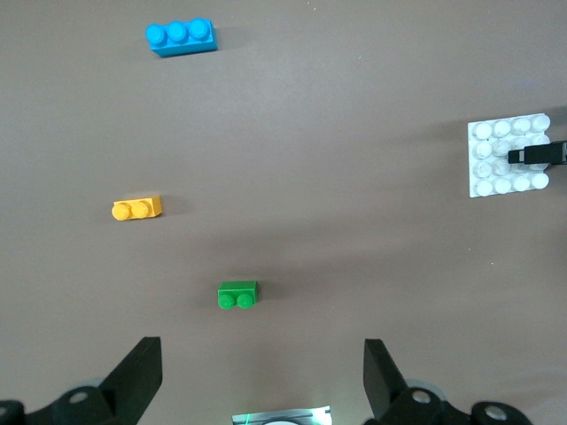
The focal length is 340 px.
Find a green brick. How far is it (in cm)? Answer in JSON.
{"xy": [236, 293], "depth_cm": 57.7}
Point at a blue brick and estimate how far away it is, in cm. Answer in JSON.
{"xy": [181, 38], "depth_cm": 49.6}
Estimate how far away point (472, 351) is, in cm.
65.4
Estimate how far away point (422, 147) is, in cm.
57.7
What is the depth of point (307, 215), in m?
0.597
